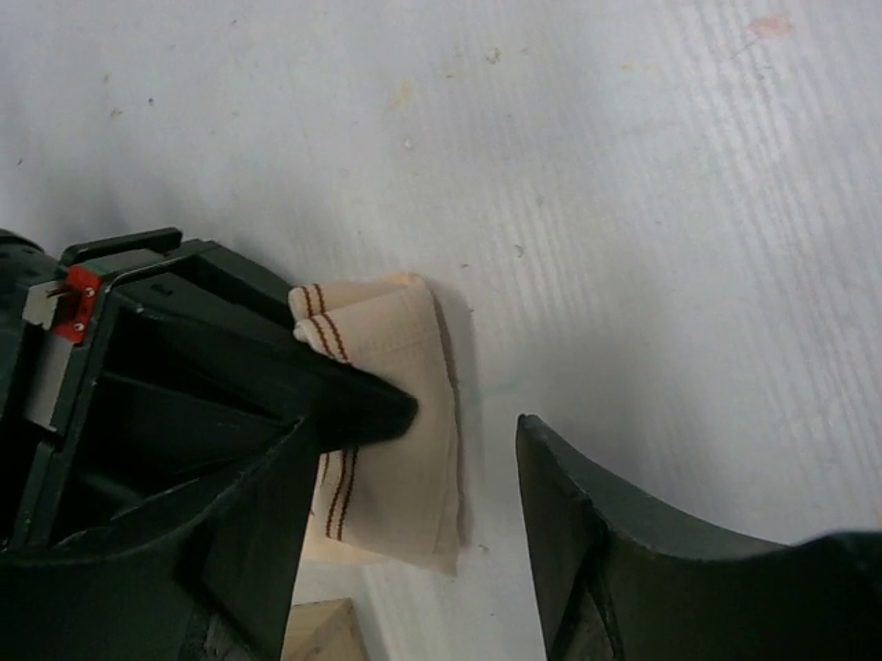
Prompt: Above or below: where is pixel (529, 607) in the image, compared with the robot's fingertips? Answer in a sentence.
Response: Pixel (529, 607) appears below the robot's fingertips in the image.

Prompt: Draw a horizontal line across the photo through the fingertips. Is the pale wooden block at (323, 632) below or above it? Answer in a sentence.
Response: In the photo, the pale wooden block at (323, 632) is below the fingertips.

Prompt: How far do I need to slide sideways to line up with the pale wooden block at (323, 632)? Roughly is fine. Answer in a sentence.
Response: The left-right offset of the pale wooden block at (323, 632) with respect to the end effector is 3 centimeters left.

